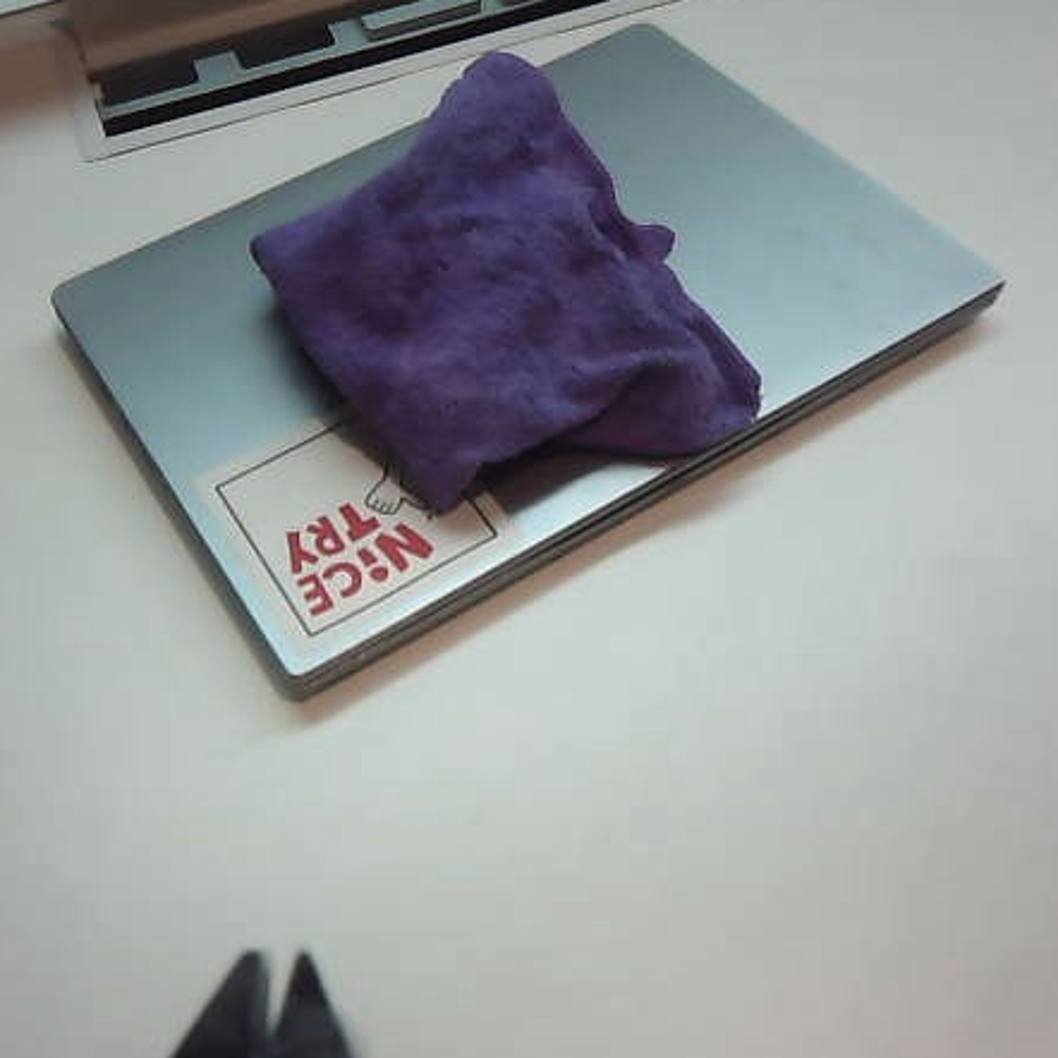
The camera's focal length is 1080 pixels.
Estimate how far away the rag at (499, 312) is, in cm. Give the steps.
Real span ≈ 13.4 cm
Edge pixels: (385, 169), (614, 455)
Span in the image = √((614 − 385)² + (455 − 169)²) = 366 px
Distance from the camera = focal length × real span / span in the image = 1080 × 13.4 / 366 = 39.5 cm
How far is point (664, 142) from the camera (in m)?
0.497
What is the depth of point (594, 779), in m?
0.354
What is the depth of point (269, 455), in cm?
41.6
